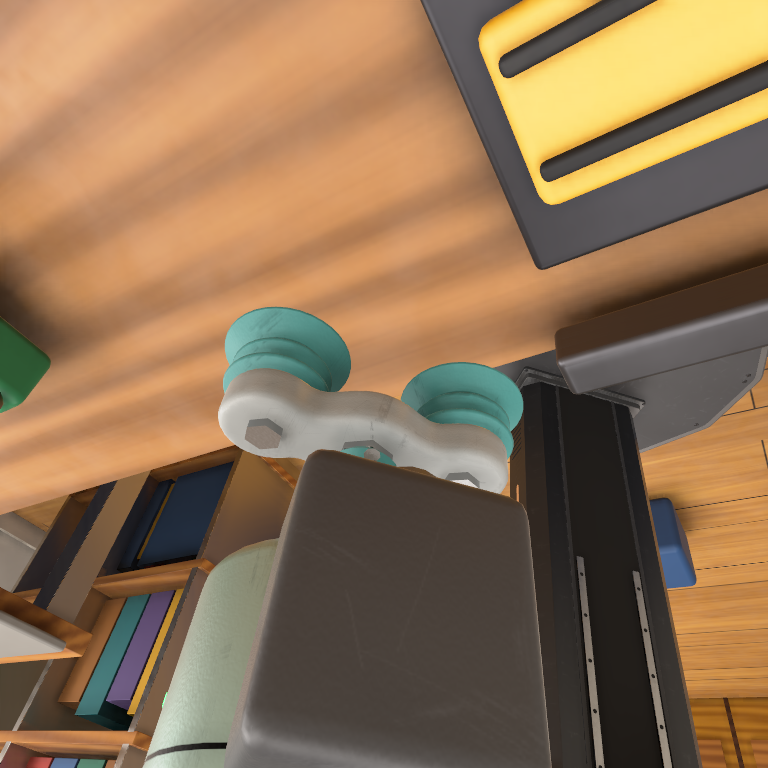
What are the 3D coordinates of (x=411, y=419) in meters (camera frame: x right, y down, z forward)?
(0.006, 0.008, 0.134)

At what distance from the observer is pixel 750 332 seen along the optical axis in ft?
0.901

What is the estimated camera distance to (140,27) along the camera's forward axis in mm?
258

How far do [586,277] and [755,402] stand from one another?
1370 millimetres

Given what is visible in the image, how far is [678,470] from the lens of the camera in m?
1.648

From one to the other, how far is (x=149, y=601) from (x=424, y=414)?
166.1 centimetres

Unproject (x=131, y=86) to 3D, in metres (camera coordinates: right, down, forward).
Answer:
(-0.120, -0.141, 0.277)

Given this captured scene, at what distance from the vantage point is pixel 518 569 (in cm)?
7.2

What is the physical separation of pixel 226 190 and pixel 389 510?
0.279 meters

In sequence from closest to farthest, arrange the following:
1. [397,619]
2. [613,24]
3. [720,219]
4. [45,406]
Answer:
1. [397,619]
2. [613,24]
3. [720,219]
4. [45,406]

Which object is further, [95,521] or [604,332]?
[95,521]

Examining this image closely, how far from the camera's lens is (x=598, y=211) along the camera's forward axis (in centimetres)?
25.4

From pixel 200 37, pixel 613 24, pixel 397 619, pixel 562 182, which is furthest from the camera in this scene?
pixel 200 37

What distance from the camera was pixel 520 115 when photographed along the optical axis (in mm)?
224

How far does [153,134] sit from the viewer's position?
0.293m

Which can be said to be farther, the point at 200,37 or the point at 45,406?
the point at 45,406

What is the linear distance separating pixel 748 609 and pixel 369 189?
2478 mm

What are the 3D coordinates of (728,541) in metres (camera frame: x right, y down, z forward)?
(1.099, 0.502, 1.862)

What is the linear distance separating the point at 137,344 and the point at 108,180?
0.409 ft

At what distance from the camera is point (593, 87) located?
0.697ft

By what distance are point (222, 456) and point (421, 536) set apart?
1800 mm

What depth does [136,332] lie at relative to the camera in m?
0.398

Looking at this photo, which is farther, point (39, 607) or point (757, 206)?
point (39, 607)
